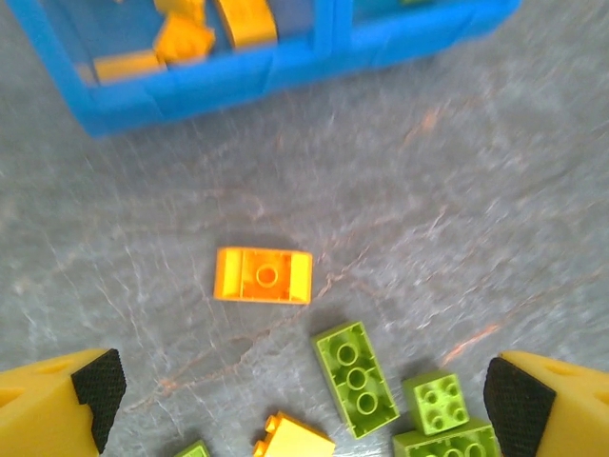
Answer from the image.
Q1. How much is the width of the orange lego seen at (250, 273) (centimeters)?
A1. 3.2 centimeters

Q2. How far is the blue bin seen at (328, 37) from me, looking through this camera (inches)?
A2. 8.8 inches

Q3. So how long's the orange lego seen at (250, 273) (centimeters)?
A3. 6.0 centimeters

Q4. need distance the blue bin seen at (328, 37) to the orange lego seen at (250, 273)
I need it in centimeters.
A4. 15.1 centimeters

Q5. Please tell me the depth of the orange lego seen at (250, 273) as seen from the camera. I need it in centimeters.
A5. 23.3 centimeters

